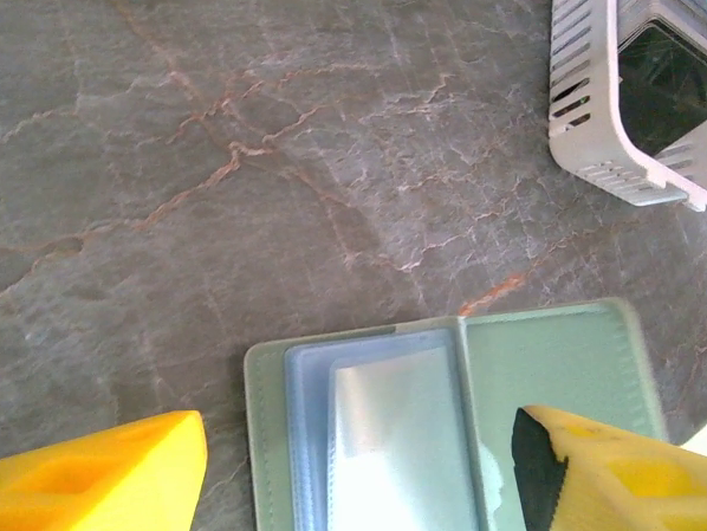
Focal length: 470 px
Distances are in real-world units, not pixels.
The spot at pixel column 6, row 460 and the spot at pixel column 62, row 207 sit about 74 mm from each other.
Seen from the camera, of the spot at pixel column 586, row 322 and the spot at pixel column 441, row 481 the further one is the spot at pixel column 586, row 322.
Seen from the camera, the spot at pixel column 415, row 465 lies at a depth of 167 mm.
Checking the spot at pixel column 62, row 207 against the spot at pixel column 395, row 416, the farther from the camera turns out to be the spot at pixel column 395, row 416.
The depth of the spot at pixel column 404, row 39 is 198 mm.
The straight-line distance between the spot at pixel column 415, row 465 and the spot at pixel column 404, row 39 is 172 mm.
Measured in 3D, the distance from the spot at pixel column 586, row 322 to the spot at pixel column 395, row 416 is 122 mm.
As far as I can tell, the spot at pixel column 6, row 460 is 73 mm from the camera.
